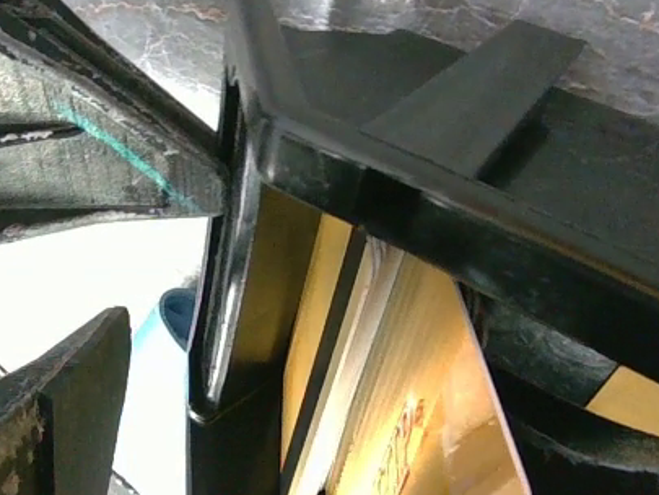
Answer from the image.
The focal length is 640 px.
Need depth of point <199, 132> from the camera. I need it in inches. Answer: 5.6 inches
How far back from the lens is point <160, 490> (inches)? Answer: 12.0 inches
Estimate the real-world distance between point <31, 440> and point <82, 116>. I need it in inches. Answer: 2.7 inches
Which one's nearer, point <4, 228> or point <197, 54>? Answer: point <4, 228>
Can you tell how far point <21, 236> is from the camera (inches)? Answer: 5.3 inches
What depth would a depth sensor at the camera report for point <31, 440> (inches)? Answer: 3.2 inches
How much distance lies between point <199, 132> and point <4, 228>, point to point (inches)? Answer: 1.9 inches
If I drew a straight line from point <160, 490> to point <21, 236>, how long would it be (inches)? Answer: 8.2 inches
